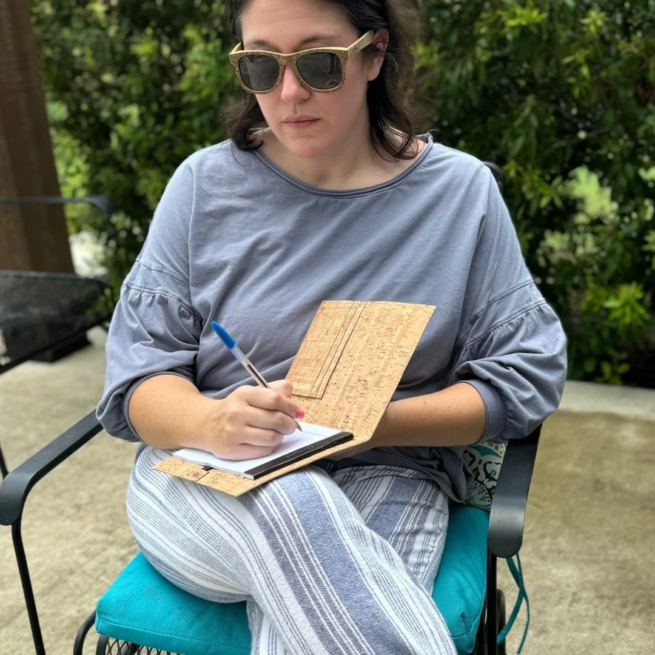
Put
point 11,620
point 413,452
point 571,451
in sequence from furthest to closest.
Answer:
point 571,451, point 11,620, point 413,452

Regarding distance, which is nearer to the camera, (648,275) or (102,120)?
(648,275)

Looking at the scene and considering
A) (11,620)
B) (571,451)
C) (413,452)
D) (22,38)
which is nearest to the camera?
(413,452)

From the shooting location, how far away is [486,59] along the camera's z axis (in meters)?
3.18

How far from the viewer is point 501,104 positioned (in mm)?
3568

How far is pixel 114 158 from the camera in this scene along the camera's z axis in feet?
14.2

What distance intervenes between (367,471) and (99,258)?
3.19 m

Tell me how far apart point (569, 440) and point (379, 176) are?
1.83 metres

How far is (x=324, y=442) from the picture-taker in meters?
1.35

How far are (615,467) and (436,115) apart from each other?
1578 millimetres

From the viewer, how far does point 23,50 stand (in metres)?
3.86

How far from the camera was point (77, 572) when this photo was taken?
8.39ft

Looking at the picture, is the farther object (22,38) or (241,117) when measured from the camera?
(22,38)

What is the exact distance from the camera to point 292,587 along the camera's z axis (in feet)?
4.08

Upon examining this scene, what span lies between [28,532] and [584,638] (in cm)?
172

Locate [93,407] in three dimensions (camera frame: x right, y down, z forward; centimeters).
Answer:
(-97, 33, 361)

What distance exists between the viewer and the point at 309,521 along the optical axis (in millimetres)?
1271

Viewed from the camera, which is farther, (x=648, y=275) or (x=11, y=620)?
(x=648, y=275)

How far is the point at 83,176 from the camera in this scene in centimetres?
436

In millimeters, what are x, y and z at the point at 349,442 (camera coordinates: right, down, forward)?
(33, 177, 1340)

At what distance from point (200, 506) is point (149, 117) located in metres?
3.05

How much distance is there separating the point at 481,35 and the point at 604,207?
102cm

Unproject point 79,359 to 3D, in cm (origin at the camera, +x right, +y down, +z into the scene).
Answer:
(-119, 16, 415)
